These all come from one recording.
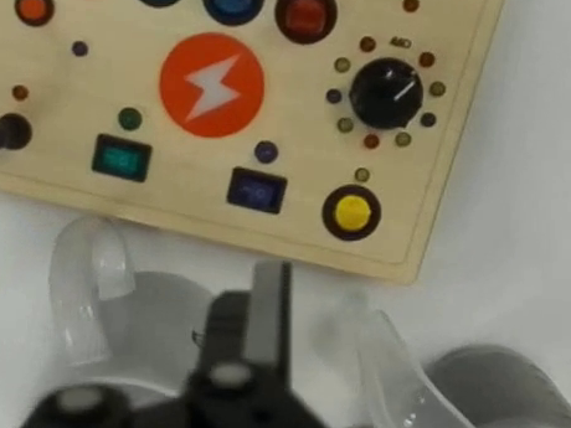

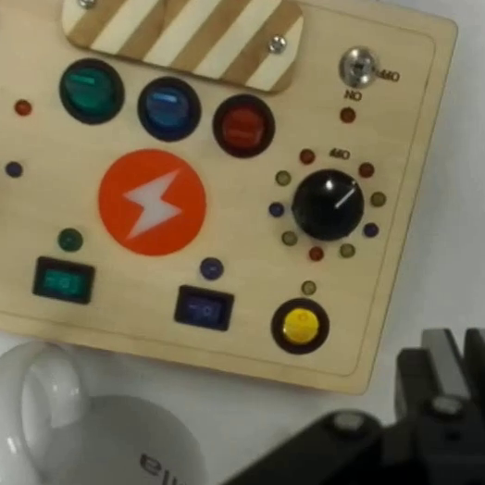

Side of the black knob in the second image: right.
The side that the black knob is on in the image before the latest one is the right.
